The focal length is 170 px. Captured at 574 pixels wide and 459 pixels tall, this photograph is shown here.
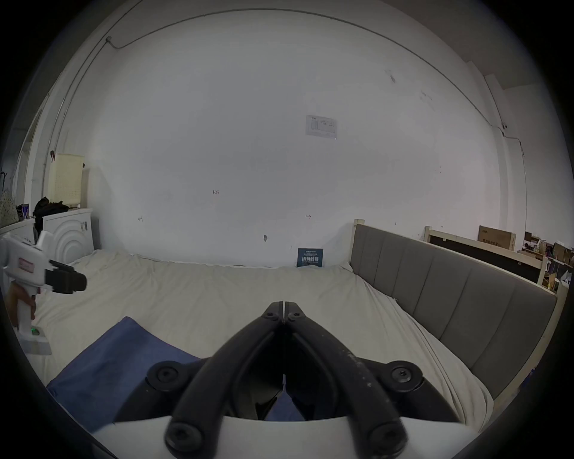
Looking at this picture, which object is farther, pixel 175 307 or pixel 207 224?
pixel 207 224

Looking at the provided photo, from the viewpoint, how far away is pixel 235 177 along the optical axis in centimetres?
100.7

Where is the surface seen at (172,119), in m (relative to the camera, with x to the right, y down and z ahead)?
(-0.829, -0.803, 0.867)

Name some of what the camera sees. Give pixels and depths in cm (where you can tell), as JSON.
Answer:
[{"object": "shirt", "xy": [124, 357]}, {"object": "bare sheet", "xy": [216, 295], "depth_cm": 64.9}]

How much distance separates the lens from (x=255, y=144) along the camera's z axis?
3.241ft

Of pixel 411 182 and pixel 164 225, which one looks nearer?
pixel 164 225

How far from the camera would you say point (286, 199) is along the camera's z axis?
1068 mm

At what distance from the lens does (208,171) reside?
3.209 feet

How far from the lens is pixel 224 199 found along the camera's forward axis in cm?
101.9

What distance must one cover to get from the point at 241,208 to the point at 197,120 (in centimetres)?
71.4

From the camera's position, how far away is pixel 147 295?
0.52 metres

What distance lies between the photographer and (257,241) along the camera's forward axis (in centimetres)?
108.5

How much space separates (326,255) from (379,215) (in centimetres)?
50.9

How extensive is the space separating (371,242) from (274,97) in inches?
44.57

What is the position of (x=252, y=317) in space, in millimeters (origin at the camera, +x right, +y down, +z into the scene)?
(-123, 305, 535)

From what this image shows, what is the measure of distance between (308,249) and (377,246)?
47.7cm

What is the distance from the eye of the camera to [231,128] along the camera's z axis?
0.95 metres

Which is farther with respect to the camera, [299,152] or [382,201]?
[382,201]
